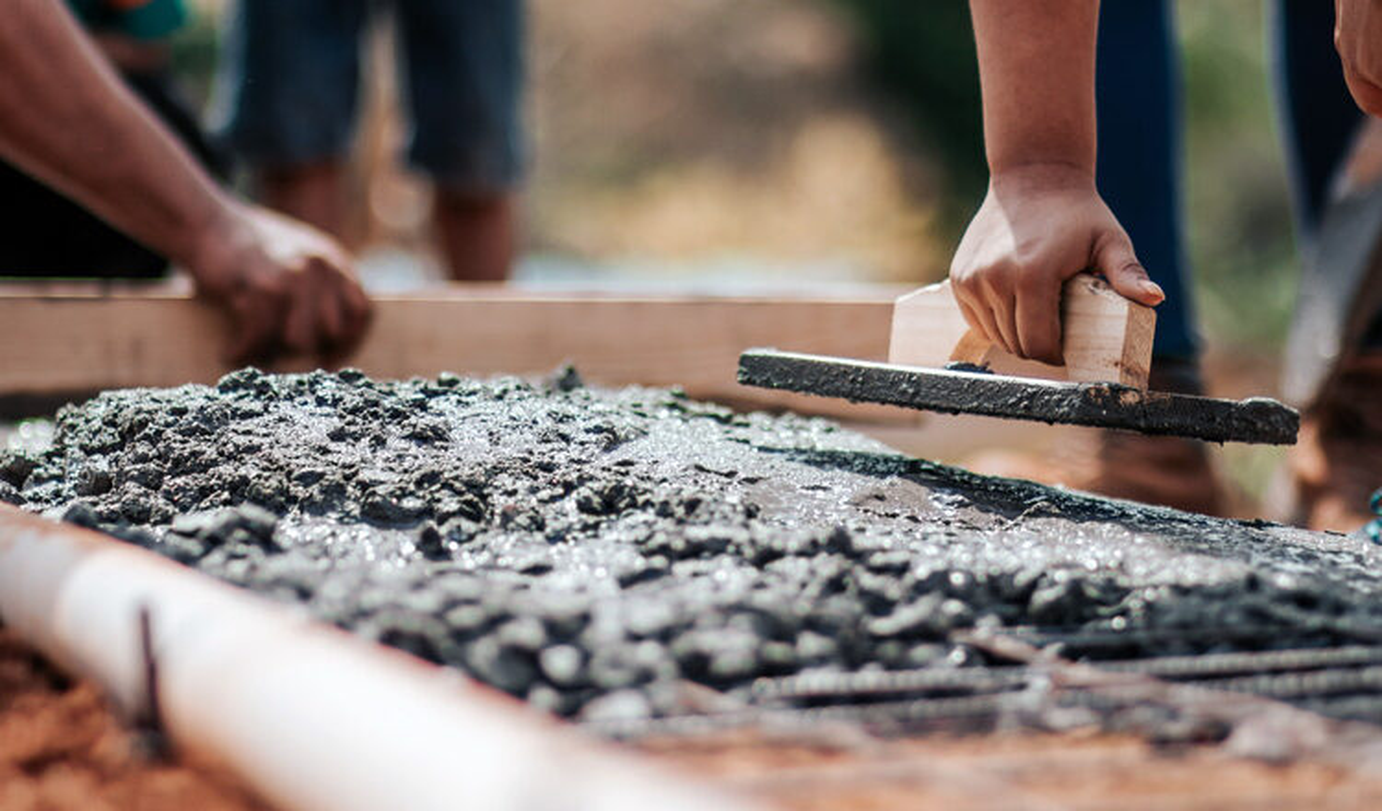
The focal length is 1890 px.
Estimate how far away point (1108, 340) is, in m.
0.911
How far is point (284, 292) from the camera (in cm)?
117.5
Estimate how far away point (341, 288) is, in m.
1.198
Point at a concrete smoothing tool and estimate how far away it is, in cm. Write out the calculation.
Pixel: (1027, 384)
Edge pixels: (750, 351), (1298, 417)
Span in the image = √((1298 - 750)² + (417 - 351)²) = 552 px
Real span ≈ 27.0 cm
Depth = focal length · real span / span in the image = 1890 · 27.0 / 552 = 92.4 cm
